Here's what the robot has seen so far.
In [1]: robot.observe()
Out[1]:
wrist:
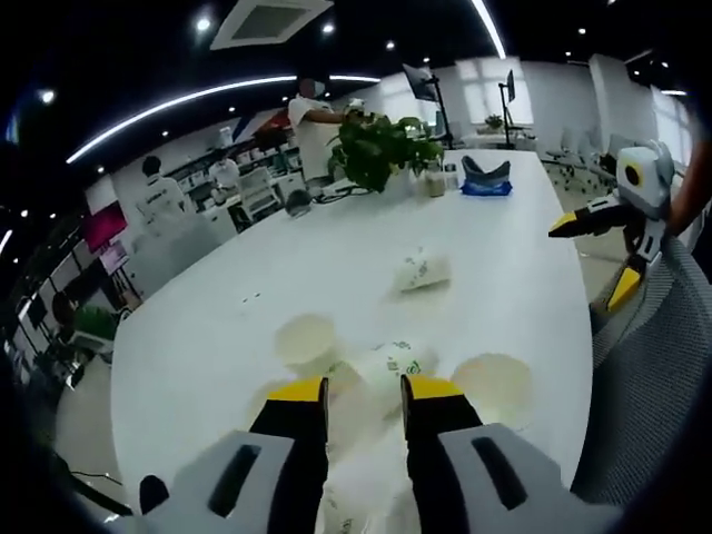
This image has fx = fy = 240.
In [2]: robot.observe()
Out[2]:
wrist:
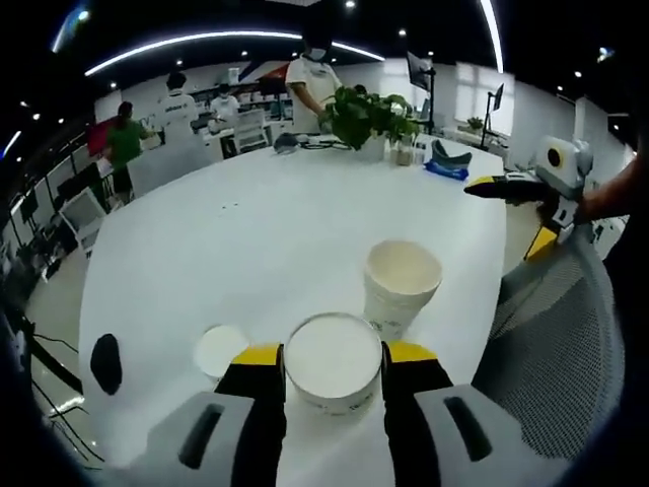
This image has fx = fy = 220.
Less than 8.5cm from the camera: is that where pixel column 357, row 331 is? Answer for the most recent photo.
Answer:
No.
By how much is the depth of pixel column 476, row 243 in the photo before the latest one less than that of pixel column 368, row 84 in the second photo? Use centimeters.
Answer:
428.5cm.
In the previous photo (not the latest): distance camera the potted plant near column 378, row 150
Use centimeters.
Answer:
Roughly 64.4cm.
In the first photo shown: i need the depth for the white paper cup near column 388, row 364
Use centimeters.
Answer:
Roughly 20.1cm.
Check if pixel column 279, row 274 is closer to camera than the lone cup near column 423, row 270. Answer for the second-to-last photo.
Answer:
No.
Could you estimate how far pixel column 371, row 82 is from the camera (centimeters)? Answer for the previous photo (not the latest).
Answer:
Roughly 471.6cm.
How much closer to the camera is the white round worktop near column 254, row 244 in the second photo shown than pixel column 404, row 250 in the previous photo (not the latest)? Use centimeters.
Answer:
10.5cm.
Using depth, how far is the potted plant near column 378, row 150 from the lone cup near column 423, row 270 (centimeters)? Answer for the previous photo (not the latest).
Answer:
Roughly 46.5cm.
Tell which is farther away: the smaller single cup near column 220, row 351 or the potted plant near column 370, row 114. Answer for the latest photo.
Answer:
The potted plant.
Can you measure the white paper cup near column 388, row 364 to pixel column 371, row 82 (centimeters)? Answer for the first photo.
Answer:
Roughly 662.5cm.
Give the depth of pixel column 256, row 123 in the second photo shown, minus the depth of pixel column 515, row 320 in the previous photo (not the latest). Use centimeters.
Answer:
237.2cm.
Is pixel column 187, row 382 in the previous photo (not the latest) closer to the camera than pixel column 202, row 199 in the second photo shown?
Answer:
Yes.
